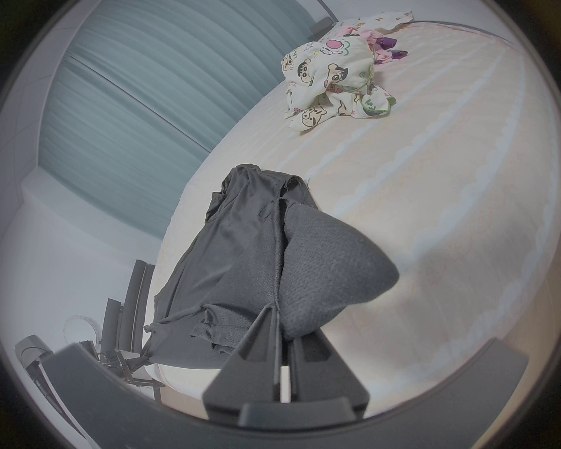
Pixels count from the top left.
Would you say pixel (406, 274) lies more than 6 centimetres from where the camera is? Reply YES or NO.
YES
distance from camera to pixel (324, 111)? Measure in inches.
8.8 inches
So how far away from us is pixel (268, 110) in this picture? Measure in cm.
56.1 centimetres
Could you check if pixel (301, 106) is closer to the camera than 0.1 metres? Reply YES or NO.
NO
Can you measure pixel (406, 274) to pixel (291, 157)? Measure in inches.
9.3 inches
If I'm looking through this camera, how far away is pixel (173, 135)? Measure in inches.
46.7 inches
